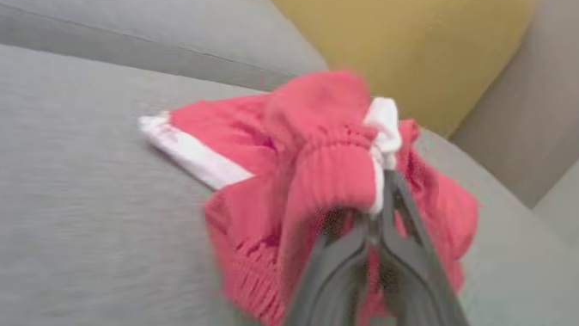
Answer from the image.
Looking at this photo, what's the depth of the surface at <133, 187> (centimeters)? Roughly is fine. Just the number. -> 25
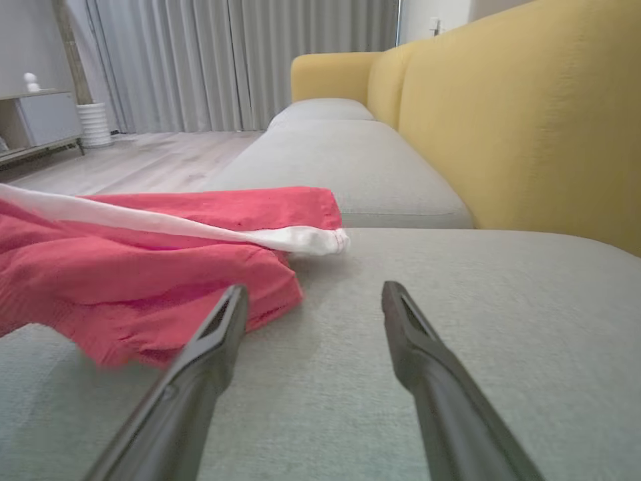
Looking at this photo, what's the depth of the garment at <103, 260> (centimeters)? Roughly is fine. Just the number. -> 16
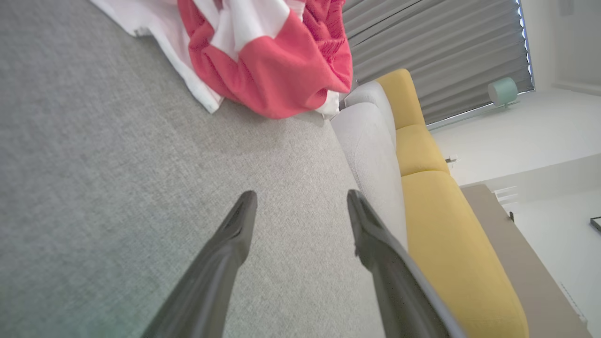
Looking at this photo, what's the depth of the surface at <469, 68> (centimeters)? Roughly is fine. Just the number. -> 290
